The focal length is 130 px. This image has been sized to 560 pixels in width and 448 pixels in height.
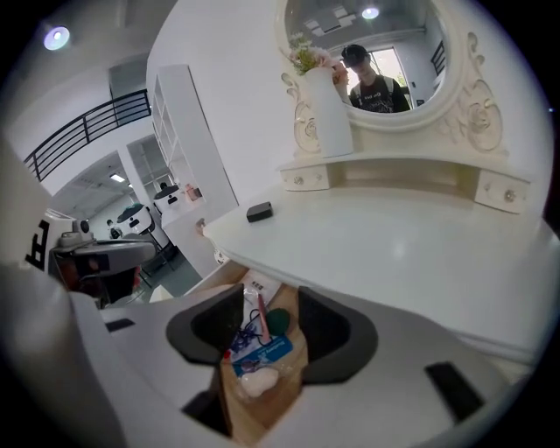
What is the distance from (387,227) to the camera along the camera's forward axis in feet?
0.557

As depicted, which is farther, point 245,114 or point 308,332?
point 245,114

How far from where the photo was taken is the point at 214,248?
3.372 feet

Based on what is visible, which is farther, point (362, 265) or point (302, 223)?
point (302, 223)

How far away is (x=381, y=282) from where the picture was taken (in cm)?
11.2

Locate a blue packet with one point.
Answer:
(263, 347)

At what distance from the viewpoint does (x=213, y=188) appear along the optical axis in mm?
951

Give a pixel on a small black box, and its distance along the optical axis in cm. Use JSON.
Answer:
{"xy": [260, 211], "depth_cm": 31.8}

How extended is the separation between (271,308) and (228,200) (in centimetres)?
95.4

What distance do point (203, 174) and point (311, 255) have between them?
989 mm

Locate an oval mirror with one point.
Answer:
[386,61]

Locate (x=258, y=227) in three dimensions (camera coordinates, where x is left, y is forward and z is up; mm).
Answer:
(34, 299, -6)

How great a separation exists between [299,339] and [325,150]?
1.441 ft

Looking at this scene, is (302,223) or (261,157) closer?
(302,223)

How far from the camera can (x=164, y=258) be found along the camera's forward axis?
1671 millimetres

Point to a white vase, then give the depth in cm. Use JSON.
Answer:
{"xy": [326, 113], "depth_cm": 26.3}

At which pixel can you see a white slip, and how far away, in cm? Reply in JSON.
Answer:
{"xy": [260, 286], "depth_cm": 30.6}

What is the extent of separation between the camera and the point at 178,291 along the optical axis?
4.044ft

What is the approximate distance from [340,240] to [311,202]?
0.163 metres

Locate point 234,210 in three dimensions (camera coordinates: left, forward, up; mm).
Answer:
(138, 462, 51)

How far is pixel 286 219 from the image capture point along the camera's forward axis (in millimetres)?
291

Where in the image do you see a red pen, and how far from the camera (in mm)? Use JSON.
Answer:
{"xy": [262, 313], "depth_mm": 242}

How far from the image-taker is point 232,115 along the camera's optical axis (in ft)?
1.978
